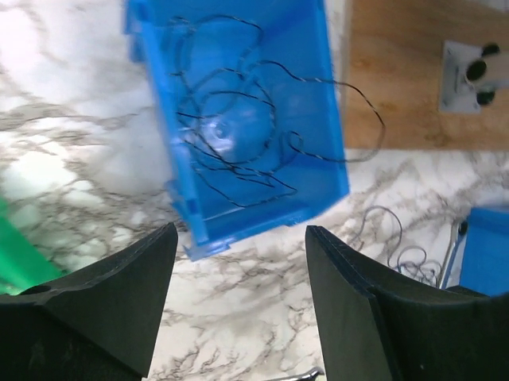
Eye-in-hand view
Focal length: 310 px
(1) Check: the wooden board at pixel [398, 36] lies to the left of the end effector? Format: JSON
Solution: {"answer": false}
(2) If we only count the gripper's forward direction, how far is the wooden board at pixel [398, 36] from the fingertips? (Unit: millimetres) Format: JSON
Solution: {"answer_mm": 346}
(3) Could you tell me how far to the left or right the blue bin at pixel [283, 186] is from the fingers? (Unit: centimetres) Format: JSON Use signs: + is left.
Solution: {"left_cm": -3.9}
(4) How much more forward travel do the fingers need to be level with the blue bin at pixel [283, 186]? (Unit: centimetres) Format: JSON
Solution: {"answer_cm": 16.9}
